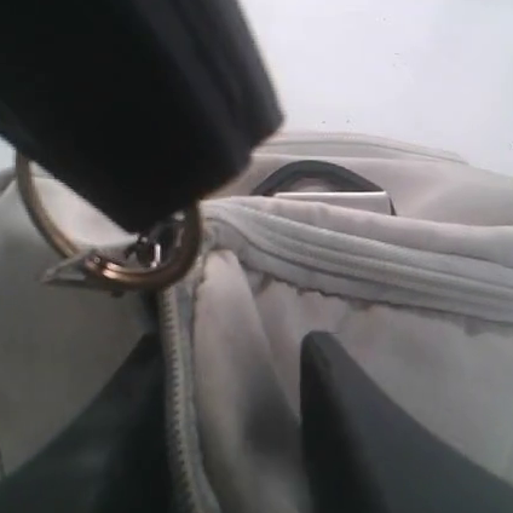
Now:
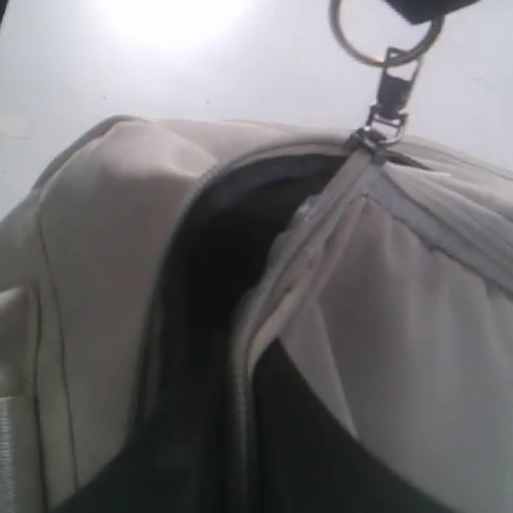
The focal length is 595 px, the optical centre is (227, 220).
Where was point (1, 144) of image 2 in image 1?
out of view
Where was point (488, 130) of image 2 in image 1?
[410, 99]
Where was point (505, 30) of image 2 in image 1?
[411, 0]
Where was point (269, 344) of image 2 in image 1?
on the gripper
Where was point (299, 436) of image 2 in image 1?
on the gripper
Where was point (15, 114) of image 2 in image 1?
out of view
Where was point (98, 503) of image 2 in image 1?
on the gripper
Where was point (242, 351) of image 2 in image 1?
on the gripper
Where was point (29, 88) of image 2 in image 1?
out of view
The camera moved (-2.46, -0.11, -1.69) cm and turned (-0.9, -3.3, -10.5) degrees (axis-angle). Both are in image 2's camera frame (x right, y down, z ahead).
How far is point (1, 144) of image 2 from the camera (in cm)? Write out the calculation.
Same point in image 1: out of view, so can't triangulate
Depth ≈ 39.0 cm
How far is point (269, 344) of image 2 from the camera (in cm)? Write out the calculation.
Same point in image 1: it moves with the camera, so can't triangulate
Depth ≈ 11.0 cm
